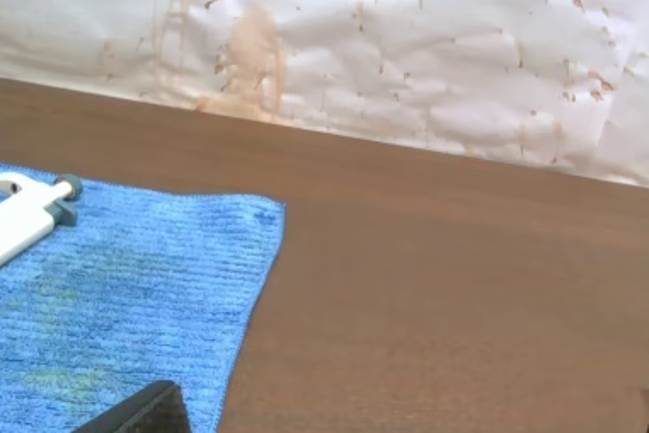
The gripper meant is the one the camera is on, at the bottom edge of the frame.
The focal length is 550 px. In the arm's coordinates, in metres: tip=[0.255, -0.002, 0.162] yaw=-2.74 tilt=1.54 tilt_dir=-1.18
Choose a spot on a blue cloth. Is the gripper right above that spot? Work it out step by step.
Blue cloth: pixel (113, 311)
Where the gripper would land: below the picture
Offset right in the picture ≈ -0.155 m
Offset up in the picture ≈ 0.179 m
Picture right, in the arm's axes = (cos(yaw), sin(yaw)) = (cos(-2.74), sin(-2.74)) = (-0.920, -0.391)
Picture up, in the arm's axes = (-sin(yaw), cos(yaw)) = (0.391, -0.920)
Move = offset right × picture right + offset up × picture up = -0.155 × (-0.920, -0.391) + 0.179 × (0.391, -0.920) = (0.213, -0.104) m
New position = tip + move = (0.255, -0.002) + (0.213, -0.104) = (0.468, -0.106) m
Length of the move = √(0.213² + (-0.104)²) = 0.237 m
Lined up (within 0.02 m)? 0.237 ≥ 0.02, so no
